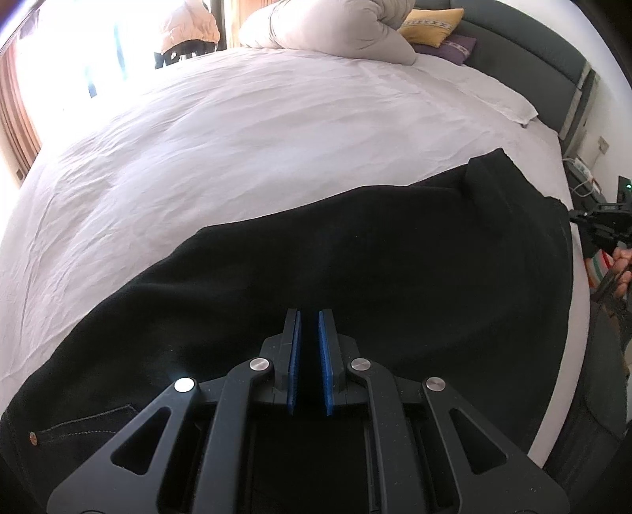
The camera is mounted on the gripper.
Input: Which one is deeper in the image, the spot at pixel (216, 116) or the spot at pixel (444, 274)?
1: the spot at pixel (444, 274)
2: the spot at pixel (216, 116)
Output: 2: the spot at pixel (216, 116)
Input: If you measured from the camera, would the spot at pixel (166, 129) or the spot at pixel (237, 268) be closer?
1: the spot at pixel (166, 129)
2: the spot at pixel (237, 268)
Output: 2: the spot at pixel (237, 268)
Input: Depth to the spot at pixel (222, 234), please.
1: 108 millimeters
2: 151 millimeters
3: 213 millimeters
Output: 2: 151 millimeters
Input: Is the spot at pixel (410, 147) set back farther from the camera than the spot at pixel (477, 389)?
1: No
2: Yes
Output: 2: Yes
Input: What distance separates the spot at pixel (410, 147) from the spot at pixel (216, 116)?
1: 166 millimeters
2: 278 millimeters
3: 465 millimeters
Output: 2: 278 millimeters
